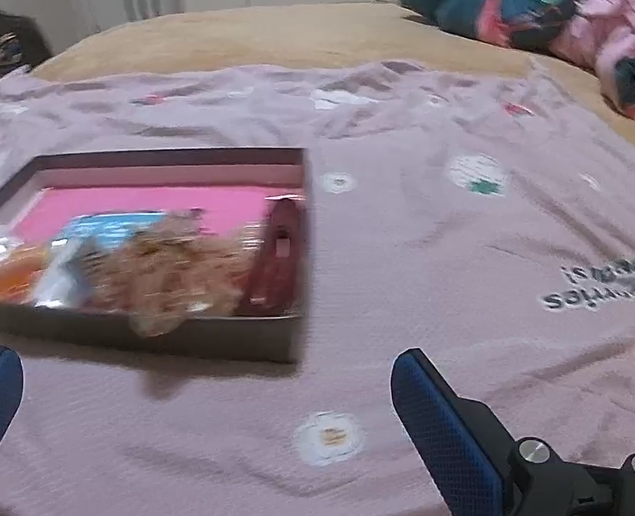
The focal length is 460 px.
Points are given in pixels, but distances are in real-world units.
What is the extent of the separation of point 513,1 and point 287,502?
3.911 ft

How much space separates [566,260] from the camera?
34.0 centimetres

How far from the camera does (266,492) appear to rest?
0.203 m

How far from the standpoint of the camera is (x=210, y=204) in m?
0.415

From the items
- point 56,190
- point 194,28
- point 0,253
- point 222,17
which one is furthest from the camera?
point 222,17

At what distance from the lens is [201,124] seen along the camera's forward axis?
53.1 centimetres

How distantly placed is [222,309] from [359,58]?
0.735m

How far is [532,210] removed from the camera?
1.276 feet

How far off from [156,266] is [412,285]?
0.176m

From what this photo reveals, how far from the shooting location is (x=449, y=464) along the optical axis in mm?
87

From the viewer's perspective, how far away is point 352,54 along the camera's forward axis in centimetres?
90.1

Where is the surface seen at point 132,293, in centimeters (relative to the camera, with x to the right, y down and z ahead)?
(-10.7, 2.2, 25.2)

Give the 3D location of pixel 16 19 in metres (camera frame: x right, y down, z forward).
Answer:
(-1.510, -1.260, 1.767)

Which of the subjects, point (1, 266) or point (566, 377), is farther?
point (1, 266)

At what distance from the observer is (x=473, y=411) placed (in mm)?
92

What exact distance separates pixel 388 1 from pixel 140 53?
1.953 meters

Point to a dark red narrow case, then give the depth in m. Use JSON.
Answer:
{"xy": [278, 265], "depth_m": 0.299}

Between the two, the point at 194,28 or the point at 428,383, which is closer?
the point at 428,383

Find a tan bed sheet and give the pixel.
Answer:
(286, 35)
